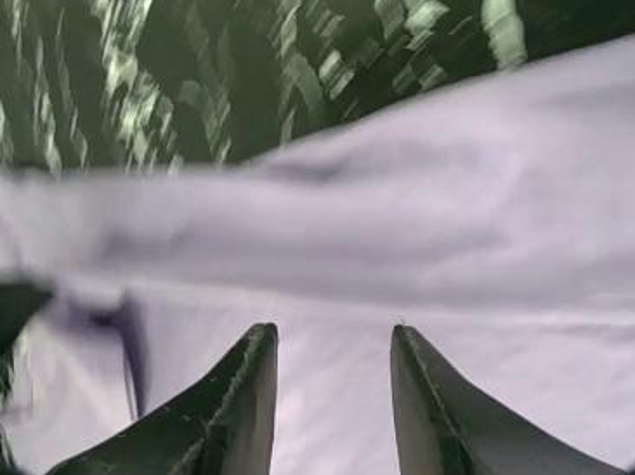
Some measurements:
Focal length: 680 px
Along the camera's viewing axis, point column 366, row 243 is 0.344 m out.
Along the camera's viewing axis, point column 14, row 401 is 0.599 m out.
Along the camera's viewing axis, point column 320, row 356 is 0.374 m out.
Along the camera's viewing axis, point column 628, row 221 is 0.265 m out.
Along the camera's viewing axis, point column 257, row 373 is 0.114 m out.
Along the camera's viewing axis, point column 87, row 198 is 0.487 m out.
